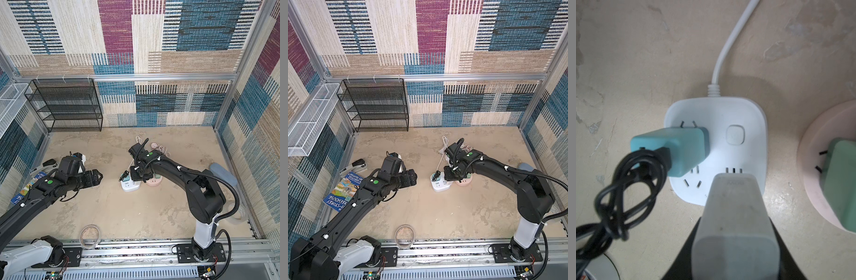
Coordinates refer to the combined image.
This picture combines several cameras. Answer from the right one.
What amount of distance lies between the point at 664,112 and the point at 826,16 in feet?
0.577

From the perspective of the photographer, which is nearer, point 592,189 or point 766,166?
point 766,166

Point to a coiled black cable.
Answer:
[621,194]

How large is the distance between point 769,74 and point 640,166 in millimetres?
125

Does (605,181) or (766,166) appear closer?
(766,166)

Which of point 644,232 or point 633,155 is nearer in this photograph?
point 633,155

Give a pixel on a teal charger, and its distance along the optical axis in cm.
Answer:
(679, 150), 10.2 cm

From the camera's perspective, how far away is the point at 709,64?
0.159 m

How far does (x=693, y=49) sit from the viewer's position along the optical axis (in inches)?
6.36

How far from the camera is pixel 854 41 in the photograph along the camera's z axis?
0.113m

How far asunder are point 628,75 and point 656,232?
193 mm

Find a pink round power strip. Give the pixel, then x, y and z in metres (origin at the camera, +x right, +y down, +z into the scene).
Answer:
(812, 150), at (0.076, 0.007, 0.115)

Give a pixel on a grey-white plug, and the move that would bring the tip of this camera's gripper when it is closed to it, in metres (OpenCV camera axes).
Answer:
[734,213], offset (-0.002, -0.020, -0.027)

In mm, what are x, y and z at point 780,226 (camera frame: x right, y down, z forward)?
(72, 88, 166)

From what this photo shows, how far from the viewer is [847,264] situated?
0.149 m

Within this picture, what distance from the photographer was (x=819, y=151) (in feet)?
0.371

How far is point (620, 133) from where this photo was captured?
0.714 ft

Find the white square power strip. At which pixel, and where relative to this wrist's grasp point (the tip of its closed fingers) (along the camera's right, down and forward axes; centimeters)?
(745, 116), offset (1.5, -6.8, 3.3)

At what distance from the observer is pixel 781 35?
13.1 cm

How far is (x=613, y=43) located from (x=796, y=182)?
0.247 m

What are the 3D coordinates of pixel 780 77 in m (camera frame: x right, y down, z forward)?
(0.060, -0.054, 0.138)

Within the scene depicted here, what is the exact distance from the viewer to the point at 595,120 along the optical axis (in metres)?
0.228
